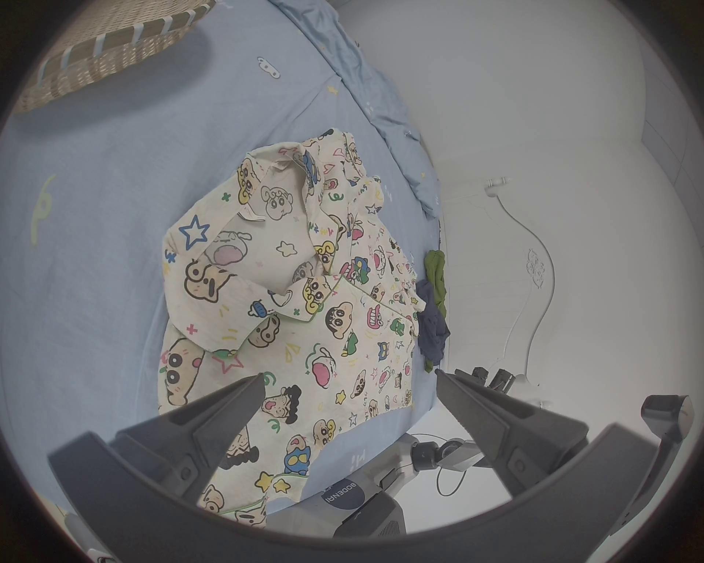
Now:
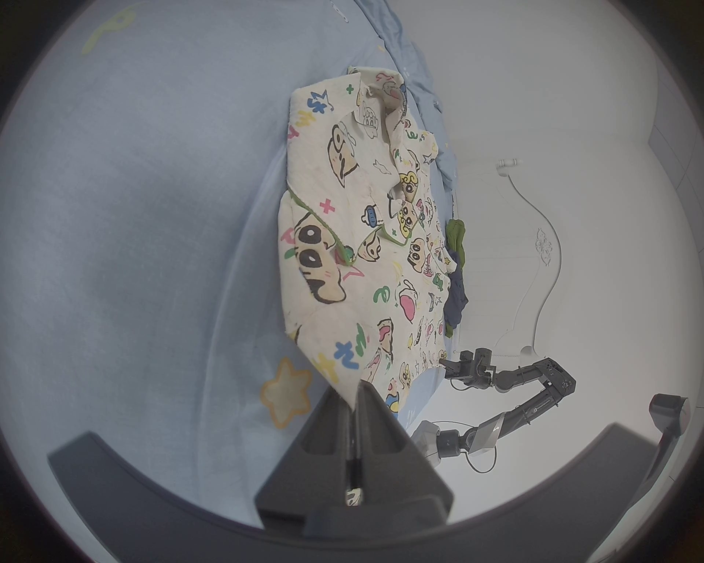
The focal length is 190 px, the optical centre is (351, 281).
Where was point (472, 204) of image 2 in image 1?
[460, 228]
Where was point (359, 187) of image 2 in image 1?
[237, 292]
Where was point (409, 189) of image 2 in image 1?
[325, 260]
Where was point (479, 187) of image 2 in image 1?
[467, 210]
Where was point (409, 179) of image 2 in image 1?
[324, 250]
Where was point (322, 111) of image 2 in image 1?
[177, 256]
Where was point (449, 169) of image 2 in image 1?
[428, 198]
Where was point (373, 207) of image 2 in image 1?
[259, 301]
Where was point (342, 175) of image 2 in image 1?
[213, 292]
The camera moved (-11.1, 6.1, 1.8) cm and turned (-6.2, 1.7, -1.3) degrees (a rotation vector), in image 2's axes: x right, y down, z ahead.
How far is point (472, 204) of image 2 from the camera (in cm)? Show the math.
In image 1: (460, 228)
Lens distortion: too large to triangulate
Depth by eye: about 107.3 cm
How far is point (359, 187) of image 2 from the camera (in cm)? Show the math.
In image 1: (237, 292)
Lens distortion: too large to triangulate
Depth by eye: about 13.3 cm
